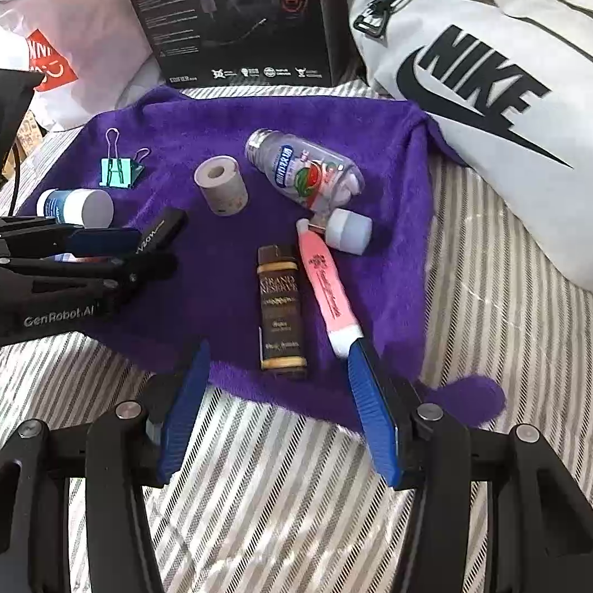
Operator: Looking at the gripper camera image, is the white tape roll wider than 6 centimeters? Return a boolean.
Robot: false
Operator: The purple towel located at x=211, y=300 stays where it is. Does the white tape roll need to move up or down in the image to get there?
Robot: down
